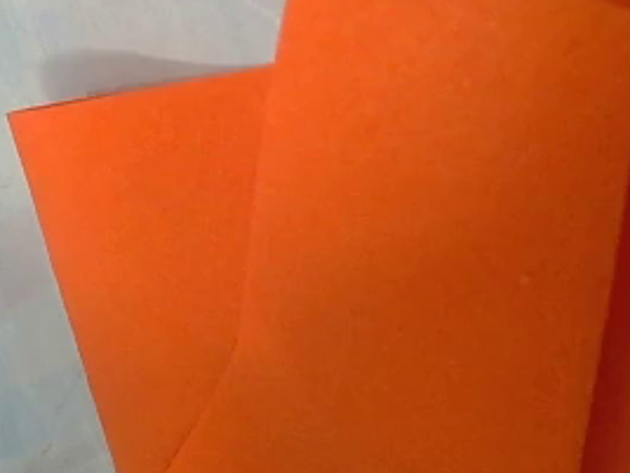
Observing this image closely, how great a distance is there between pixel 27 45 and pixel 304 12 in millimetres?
42

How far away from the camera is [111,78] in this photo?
92 millimetres

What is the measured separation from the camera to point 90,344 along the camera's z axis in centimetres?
10.6

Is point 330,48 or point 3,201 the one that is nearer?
point 330,48

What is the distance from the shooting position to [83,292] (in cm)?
10.3

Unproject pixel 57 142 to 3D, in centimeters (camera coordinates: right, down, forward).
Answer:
(-2.7, -1.0, 9.7)

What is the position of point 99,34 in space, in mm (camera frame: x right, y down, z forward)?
(-21, -20, 91)

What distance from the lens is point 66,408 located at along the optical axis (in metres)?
0.119

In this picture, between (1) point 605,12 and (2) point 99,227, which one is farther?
(2) point 99,227

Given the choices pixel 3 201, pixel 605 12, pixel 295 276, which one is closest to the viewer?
pixel 605 12

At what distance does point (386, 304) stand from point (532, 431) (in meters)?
0.014

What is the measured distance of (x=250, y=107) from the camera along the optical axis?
0.078 meters

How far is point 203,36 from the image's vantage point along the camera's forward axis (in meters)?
0.081

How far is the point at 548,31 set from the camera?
0.058 meters

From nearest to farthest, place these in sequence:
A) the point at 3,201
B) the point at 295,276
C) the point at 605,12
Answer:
the point at 605,12
the point at 295,276
the point at 3,201

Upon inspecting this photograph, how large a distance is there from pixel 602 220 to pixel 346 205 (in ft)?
0.066

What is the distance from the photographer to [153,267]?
93 mm

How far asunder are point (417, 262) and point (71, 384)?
0.064m

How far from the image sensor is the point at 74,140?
95 millimetres

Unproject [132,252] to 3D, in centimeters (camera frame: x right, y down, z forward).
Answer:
(-1.9, 0.2, 9.4)

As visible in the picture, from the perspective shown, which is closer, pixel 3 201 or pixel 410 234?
pixel 410 234
